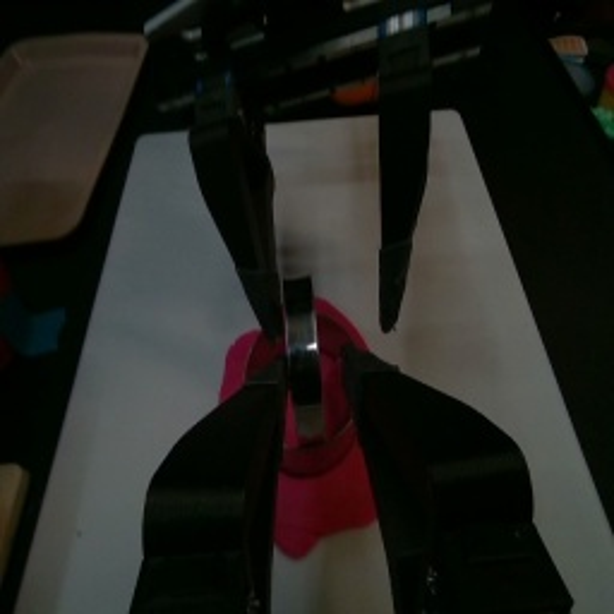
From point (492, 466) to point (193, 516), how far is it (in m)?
0.058

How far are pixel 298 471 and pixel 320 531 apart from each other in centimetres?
2.2

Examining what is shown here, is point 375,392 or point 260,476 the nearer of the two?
point 260,476

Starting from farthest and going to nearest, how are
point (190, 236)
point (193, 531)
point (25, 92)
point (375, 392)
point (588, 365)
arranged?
point (25, 92) → point (190, 236) → point (588, 365) → point (375, 392) → point (193, 531)

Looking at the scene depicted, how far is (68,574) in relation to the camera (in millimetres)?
166

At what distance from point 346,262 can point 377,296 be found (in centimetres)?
2.8

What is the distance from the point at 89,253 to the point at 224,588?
0.244 metres

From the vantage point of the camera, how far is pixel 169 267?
0.246 meters

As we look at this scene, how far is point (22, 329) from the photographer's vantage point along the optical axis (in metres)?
0.224

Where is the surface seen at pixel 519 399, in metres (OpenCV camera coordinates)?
(0.111, 0.035, 0.197)

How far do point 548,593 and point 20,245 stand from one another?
0.316 metres

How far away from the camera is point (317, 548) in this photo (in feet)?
0.545

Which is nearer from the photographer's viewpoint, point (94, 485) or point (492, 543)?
point (492, 543)

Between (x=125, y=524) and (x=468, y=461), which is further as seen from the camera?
(x=125, y=524)

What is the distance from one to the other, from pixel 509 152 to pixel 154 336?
277 mm

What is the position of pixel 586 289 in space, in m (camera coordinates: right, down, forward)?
(0.172, -0.010, 0.230)

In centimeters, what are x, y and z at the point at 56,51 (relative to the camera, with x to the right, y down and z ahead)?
(-25.8, -19.8, 37.7)

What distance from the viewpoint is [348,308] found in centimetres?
22.6

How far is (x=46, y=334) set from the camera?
0.227 metres

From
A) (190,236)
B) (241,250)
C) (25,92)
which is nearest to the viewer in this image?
(241,250)

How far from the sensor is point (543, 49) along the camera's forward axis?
35.3cm

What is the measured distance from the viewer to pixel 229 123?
14.6cm

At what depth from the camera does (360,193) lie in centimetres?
27.1
